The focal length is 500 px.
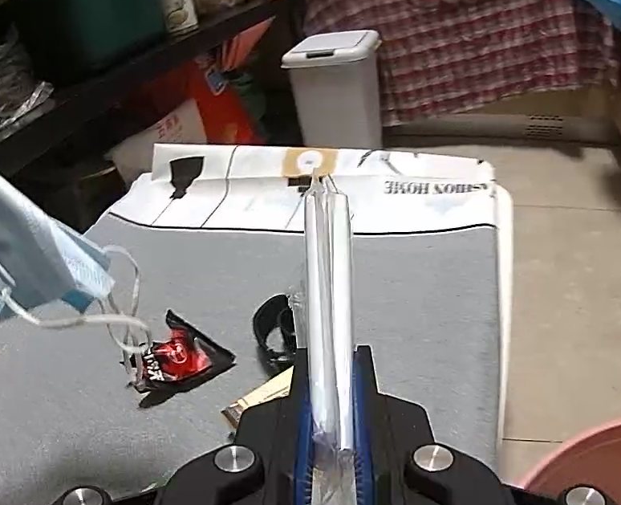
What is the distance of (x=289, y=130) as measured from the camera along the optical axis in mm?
1239

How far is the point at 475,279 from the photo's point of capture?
14.45 inches

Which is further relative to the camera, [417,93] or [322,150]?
[417,93]

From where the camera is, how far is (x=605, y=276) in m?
0.786

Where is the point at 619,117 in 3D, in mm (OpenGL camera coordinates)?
(747, 326, -993)

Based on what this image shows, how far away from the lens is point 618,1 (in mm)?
632

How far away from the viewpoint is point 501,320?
332 mm

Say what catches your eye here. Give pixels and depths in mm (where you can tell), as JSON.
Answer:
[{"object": "counter", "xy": [27, 442], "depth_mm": 305}, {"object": "clear plastic sleeve", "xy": [330, 282]}, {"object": "red-and-black foil wrapper", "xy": [180, 358], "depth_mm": 342}]

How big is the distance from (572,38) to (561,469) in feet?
3.399

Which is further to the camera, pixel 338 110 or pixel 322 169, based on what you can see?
pixel 338 110

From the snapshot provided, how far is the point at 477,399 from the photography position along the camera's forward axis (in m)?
0.275

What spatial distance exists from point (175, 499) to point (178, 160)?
0.582 m

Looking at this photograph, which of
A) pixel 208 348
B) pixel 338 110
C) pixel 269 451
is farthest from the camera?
pixel 338 110

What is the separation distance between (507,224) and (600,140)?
987 millimetres

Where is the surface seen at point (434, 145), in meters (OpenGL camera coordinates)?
(0.333, 0.288, -1.281)

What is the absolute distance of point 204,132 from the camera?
926 mm

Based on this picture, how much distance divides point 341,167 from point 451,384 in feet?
1.013

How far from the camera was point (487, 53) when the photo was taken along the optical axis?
1092mm
